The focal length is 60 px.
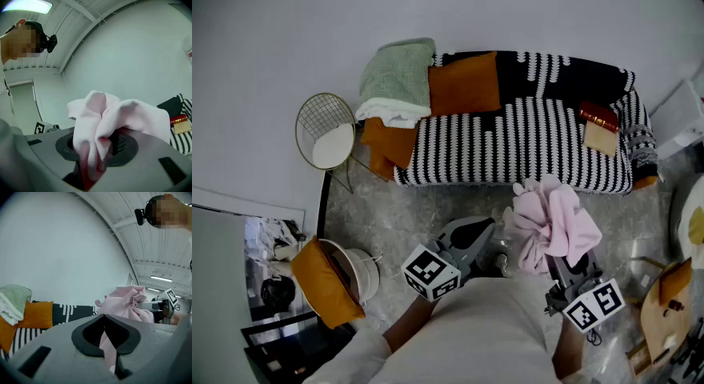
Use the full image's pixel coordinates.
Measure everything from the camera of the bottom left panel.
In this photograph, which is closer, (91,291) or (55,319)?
(55,319)

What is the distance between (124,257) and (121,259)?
26.3cm

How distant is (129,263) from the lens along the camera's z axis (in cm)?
239.0

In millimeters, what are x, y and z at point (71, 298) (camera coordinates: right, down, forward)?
(-449, 183, 1021)

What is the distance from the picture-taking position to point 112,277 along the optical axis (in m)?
1.70

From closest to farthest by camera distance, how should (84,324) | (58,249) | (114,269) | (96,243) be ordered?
(84,324) → (58,249) → (96,243) → (114,269)

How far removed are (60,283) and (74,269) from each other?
0.33m

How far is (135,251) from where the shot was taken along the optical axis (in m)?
1.65

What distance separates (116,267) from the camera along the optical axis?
1733 mm

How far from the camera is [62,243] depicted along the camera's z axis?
0.70 metres

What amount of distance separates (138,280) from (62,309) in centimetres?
505.3

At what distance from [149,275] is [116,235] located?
3268 mm

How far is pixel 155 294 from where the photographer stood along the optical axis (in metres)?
3.51

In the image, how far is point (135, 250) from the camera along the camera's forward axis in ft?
5.31

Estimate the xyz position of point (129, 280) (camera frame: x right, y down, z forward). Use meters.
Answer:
(1.964, -0.481, 2.954)

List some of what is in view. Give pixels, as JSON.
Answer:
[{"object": "cloth", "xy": [128, 300]}]

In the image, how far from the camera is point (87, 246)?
971 mm

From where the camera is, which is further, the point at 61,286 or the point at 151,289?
the point at 151,289
